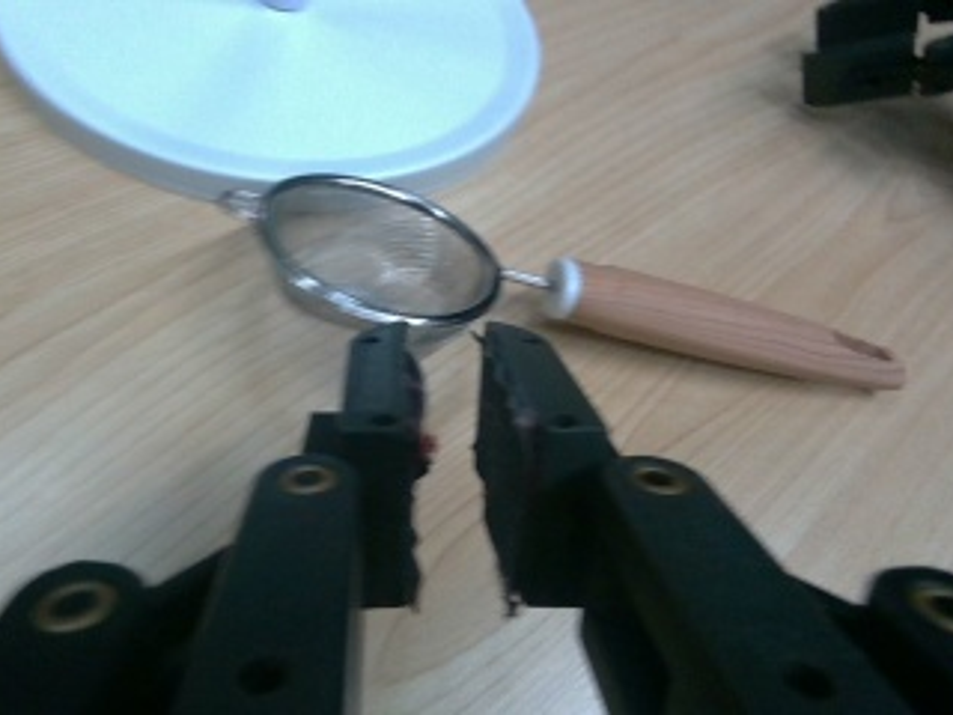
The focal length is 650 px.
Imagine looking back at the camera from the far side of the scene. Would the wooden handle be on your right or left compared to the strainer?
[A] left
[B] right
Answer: A
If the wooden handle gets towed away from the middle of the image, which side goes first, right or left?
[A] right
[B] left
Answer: A
